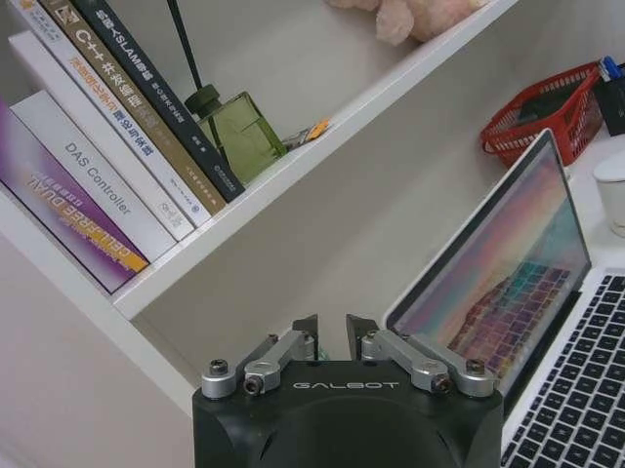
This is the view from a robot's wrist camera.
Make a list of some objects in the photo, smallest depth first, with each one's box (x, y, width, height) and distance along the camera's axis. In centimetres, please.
1. book: [0, 101, 148, 192], 31.5 cm
2. book: [11, 91, 165, 171], 31.8 cm
3. book: [10, 0, 200, 240], 32.0 cm
4. book: [38, 0, 188, 214], 32.4 cm
5. book: [71, 0, 173, 202], 33.5 cm
6. silver laptop: [385, 131, 240, 337], 39.9 cm
7. green plastic bottle: [186, 85, 101, 100], 45.6 cm
8. red plastic basket: [480, 62, 123, 105], 72.5 cm

